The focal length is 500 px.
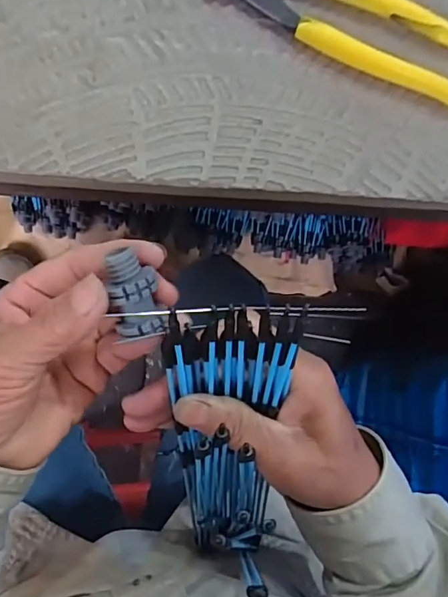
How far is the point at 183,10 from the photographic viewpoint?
0.971ft

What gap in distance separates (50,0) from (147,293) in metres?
0.19

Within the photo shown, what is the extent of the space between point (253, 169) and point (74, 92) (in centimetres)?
10.6

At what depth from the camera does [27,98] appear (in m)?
0.27

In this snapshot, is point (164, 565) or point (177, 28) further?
point (164, 565)

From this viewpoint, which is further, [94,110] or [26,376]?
[94,110]

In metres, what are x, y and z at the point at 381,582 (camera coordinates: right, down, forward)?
(0.083, 0.151, 0.262)

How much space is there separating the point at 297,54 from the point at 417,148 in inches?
3.44

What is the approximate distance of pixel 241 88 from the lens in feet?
0.96

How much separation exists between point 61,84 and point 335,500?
0.854 ft

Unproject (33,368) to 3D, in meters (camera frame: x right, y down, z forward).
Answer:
(-0.079, 0.029, 0.206)

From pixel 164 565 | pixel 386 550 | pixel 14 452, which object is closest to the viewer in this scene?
pixel 14 452

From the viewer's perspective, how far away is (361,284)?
3.412ft

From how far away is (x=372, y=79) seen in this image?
0.30 metres

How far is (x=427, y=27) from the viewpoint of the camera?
302 mm

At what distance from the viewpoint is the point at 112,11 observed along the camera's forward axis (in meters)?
0.29

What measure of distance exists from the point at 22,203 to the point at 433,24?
24.16 inches

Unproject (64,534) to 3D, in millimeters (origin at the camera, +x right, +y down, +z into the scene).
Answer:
(-134, 198, 405)

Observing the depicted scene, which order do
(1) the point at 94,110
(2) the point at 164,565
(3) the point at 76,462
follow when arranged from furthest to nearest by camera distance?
1. (3) the point at 76,462
2. (2) the point at 164,565
3. (1) the point at 94,110

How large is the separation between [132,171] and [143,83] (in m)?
0.05

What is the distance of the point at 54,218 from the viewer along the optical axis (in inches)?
27.25

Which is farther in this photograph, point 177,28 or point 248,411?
point 177,28

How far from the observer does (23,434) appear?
0.23 m
